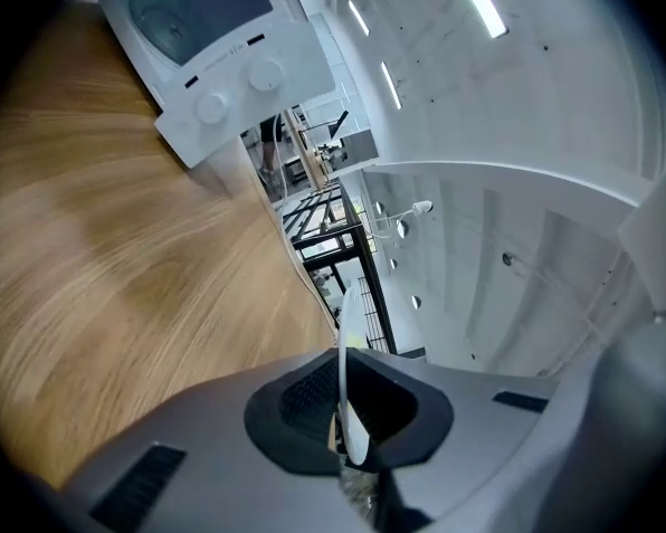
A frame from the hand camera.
Measured in 3D, the distance from the point at 247,285 to the point at 192,202 is 0.170 m.
Taking depth into account, the point at 257,143 and the point at 310,125 are 2.871 m apart.
In the real scene, the point at 272,219 and the point at 189,300 are separated by 0.336 m, point to point.
The distance from the camera to the point at 272,219 is 0.463 m.
Comparing how far the point at 257,143 and the point at 189,300 are from the camera, the farther is the point at 257,143.
